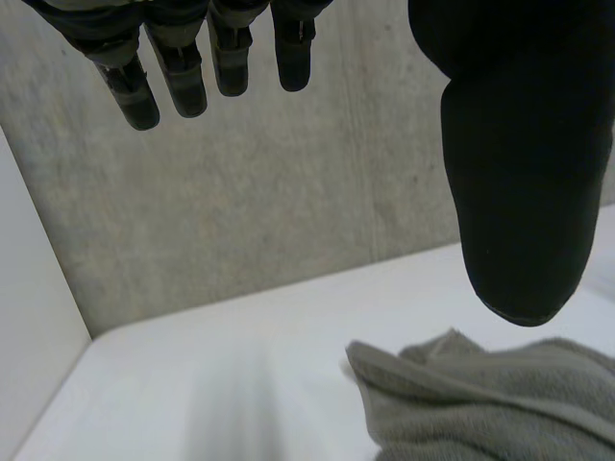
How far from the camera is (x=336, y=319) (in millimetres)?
597

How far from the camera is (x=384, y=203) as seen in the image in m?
0.732

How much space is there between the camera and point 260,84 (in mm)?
632

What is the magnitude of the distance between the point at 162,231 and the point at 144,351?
0.206 m

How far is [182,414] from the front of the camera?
1.496ft

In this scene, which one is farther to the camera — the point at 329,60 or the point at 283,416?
the point at 329,60

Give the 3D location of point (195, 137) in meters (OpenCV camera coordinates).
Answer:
(-0.191, -0.163, 0.638)

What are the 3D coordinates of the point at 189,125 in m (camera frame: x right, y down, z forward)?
(-0.199, -0.182, 0.630)

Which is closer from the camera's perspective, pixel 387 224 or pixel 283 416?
pixel 283 416

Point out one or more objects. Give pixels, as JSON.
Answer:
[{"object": "towel", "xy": [479, 402]}]

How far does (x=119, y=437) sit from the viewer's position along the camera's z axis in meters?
0.439

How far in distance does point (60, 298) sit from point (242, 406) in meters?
0.388

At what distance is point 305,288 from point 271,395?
0.273 m

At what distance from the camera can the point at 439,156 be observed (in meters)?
0.726

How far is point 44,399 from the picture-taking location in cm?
52.2

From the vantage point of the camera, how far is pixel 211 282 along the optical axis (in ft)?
2.353

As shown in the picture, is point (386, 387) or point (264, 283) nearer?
point (386, 387)

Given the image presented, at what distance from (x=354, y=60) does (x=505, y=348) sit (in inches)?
19.90
